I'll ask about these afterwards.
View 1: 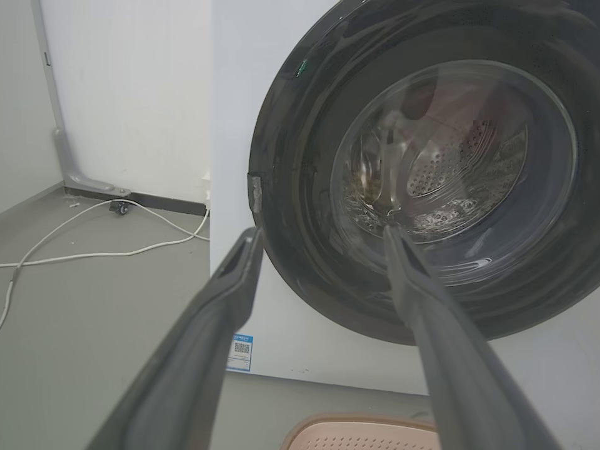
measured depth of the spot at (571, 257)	36.6 centimetres
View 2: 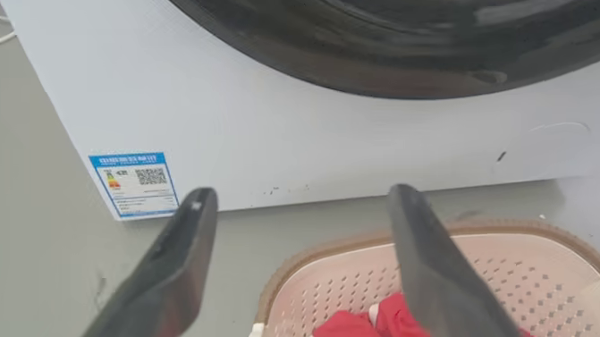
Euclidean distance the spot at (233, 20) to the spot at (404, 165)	31.1 centimetres
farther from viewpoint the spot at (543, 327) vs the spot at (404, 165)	the spot at (404, 165)
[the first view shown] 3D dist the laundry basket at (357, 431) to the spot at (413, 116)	49.9 centimetres
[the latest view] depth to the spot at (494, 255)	40.3 centimetres
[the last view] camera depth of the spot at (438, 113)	45.8 centimetres
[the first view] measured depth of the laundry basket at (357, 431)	50.3 centimetres
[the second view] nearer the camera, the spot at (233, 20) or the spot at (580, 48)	the spot at (233, 20)
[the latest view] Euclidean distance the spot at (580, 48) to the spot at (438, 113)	14.5 centimetres
